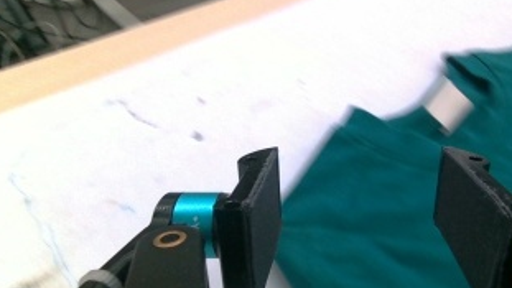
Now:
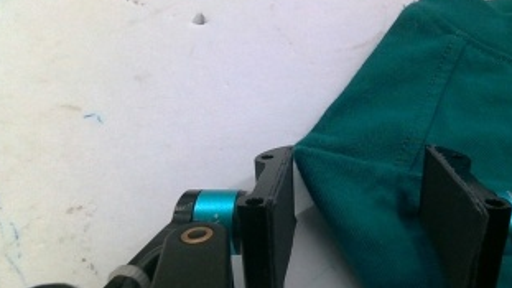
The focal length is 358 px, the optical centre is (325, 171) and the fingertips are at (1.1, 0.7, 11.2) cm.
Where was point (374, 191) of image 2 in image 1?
[313, 250]
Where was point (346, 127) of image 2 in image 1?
[296, 208]
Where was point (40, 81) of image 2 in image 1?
[90, 185]
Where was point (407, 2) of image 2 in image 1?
[337, 127]
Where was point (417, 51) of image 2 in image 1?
[341, 157]
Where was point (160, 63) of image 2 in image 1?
[171, 169]
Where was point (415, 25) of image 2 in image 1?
[341, 140]
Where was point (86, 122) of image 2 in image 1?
[122, 212]
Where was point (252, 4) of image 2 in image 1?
[234, 125]
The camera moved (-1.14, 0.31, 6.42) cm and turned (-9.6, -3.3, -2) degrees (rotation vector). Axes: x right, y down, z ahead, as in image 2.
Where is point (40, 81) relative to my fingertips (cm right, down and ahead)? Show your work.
Same point in image 1: (90, 185)
Lens distortion: small
Without the rotation = (90, 185) rotated by (9.6, 3.3, 2) degrees = (117, 118)
Disparity in x = 117 - 40 = 77 px
Pixels from centre = 117 - 325 = -208 px
Depth = (focal length * move right - pixels from centre * move ahead) / disparity = (358 * (-1.14) - (-208) * 6.42) / 77 = (-408.12 - (-1335.36)) / 77 = 927.24 / 77 = 12.0 cm
Right of the camera: about -9.7 cm
Down from the camera: about -3.1 cm
Offset = (right, down, depth) - fingertips = (-9.7, -3.1, 12.0) - (1.1, 0.7, 11.2) = (-10.8, -3.8, 0.8) cm
Between the fingers? no
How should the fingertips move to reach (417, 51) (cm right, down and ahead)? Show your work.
Same point in image 1: (341, 157)
Lens distortion: small
Without the rotation = (341, 157) rotated by (9.6, 3.3, 2) degrees = (364, 97)
Disparity in x = 364 - 417 = -53 px
Pixels from centre = 364 - 325 = 39 px
Depth = (focal length * move right - pixels from centre * move ahead) / disparity = (358 * (-1.14) - 39 * 6.42) / (-53) = (-408.12 - 250.38) / (-53) = -658.5 / (-53) = 12.4 cm
Right of the camera = (x - centre x) * depth / focal length = (417 - 325) * 12.4 / 358 = 3.2 cm
Down from the camera = (y - centre y) * depth / focal length = (51 - 171) * 12.4 / 358 = -4.2 cm
Offset = (right, down, depth) - fingertips = (3.2, -4.2, 12.4) - (1.1, 0.7, 11.2) = (2.1, -4.9, 1.2) cm
Between the fingers? no
